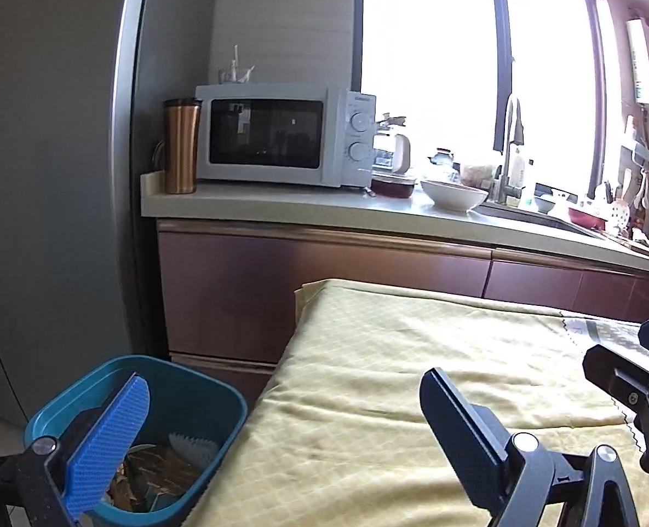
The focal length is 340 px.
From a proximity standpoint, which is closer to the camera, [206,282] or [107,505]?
[107,505]

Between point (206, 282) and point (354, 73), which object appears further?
point (354, 73)

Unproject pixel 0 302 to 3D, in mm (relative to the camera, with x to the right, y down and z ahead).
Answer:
(-792, 87, 539)

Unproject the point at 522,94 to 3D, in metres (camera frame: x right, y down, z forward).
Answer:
(0.937, -0.779, 1.220)

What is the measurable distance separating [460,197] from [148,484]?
0.82 meters

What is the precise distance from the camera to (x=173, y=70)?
0.68 metres

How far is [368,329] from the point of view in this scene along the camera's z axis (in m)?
0.37

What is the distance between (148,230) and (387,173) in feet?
2.42

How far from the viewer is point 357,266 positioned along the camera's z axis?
0.67 metres

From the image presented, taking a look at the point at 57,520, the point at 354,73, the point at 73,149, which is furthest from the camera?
the point at 354,73

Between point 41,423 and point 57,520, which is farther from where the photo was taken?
point 41,423

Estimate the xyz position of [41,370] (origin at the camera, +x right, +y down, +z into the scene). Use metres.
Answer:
(-0.724, 0.273, 0.609)

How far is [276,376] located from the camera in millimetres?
282

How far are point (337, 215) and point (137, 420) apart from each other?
56.9 cm

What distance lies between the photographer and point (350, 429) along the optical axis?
0.748 ft

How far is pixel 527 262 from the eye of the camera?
694 millimetres

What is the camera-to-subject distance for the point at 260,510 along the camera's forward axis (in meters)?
0.15

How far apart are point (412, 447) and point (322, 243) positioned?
1.551 ft

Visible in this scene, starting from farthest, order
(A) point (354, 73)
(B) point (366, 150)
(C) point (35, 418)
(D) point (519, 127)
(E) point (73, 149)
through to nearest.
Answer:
1. (A) point (354, 73)
2. (D) point (519, 127)
3. (B) point (366, 150)
4. (E) point (73, 149)
5. (C) point (35, 418)

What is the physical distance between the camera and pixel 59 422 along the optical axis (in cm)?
23.7

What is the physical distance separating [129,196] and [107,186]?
72 mm

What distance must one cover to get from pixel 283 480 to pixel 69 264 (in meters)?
0.61

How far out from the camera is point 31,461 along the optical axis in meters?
0.04
